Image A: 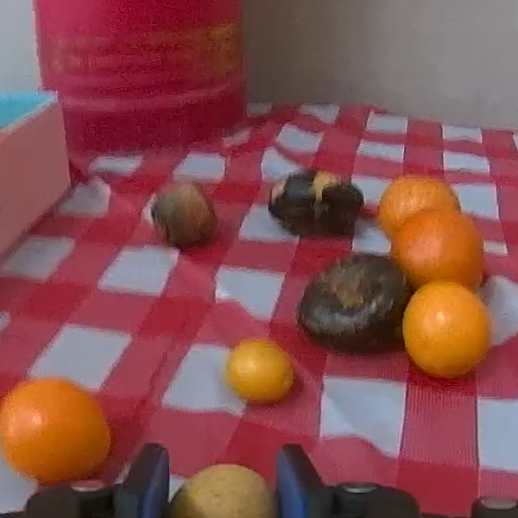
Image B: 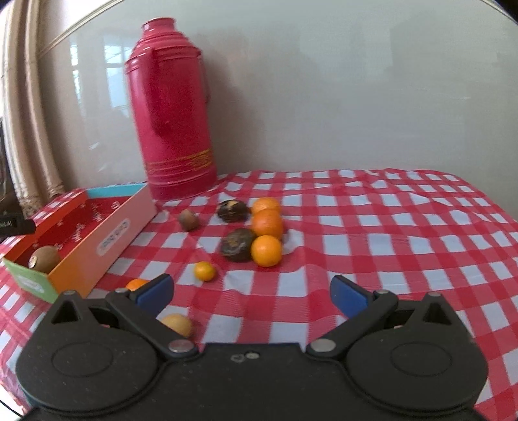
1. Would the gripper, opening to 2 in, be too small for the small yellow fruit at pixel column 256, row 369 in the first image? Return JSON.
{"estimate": false}
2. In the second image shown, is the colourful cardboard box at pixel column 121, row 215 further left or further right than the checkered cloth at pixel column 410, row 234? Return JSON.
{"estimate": "left"}
